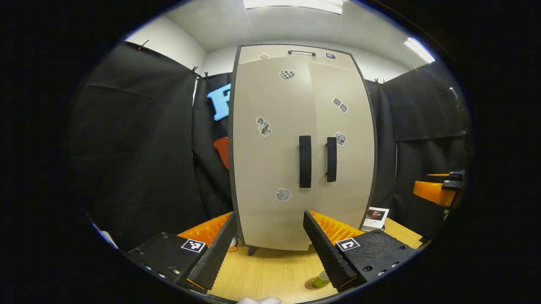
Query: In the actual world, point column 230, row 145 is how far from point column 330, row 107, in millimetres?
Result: around 334 mm
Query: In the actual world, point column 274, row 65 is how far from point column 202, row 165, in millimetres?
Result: around 916 mm
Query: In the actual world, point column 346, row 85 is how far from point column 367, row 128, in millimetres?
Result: around 186 mm
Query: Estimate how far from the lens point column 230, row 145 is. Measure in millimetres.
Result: around 393 mm
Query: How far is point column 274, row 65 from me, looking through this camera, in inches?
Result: around 13.5 in
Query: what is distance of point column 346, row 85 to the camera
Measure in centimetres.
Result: around 37.1 cm
